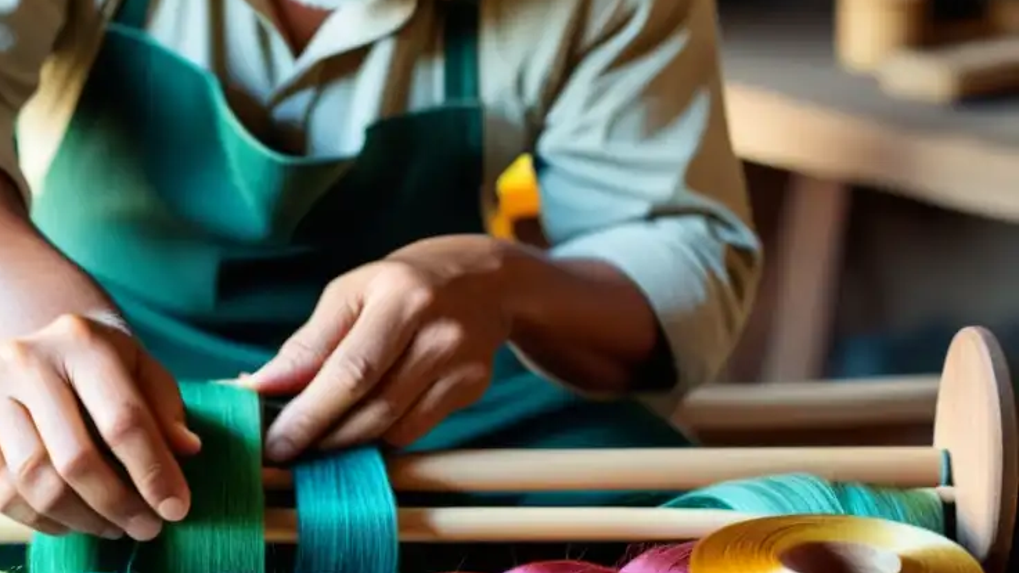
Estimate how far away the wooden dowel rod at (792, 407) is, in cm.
175.0
